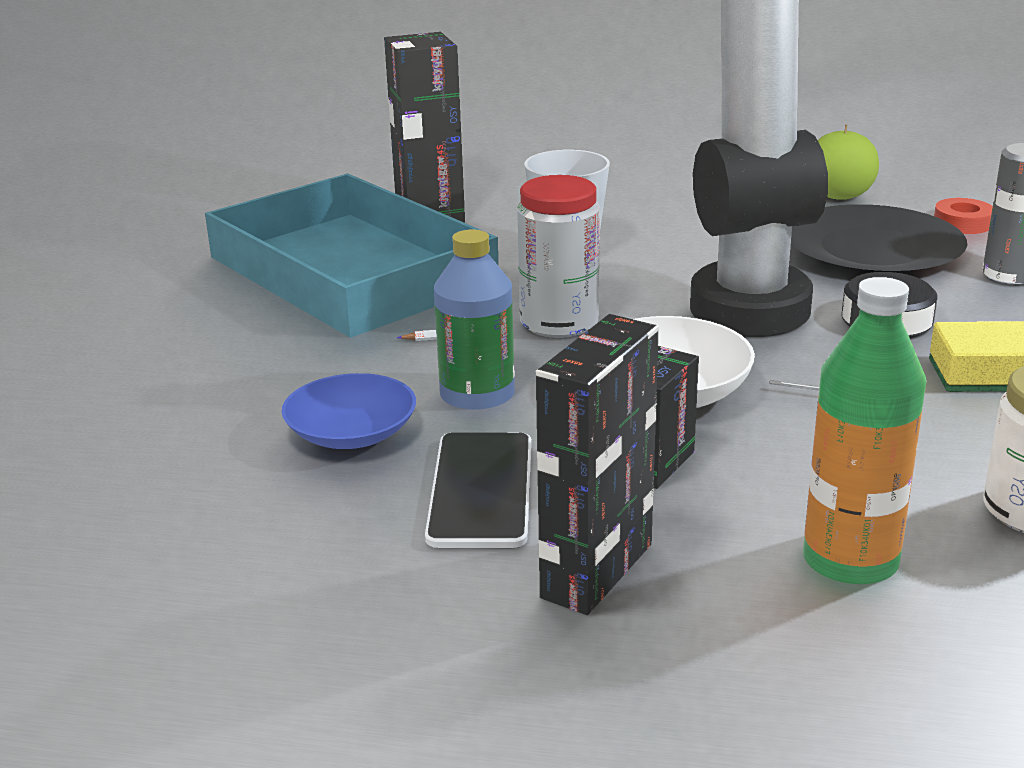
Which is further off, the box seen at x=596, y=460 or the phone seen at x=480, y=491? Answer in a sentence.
It's the phone.

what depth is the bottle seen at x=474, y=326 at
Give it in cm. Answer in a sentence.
It's 106 centimeters away.

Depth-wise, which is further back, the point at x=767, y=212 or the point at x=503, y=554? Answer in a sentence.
It would be the point at x=767, y=212.

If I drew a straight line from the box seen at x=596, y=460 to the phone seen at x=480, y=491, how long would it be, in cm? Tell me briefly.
Straight line: 19 centimeters.

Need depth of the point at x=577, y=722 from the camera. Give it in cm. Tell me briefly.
76 centimeters or so.

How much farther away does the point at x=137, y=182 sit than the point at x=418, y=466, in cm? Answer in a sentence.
The point at x=137, y=182 sits 62 centimeters further back.

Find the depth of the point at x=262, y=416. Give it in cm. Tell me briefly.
Estimated at 110 centimeters.

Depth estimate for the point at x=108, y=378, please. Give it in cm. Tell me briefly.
Roughly 117 centimeters.

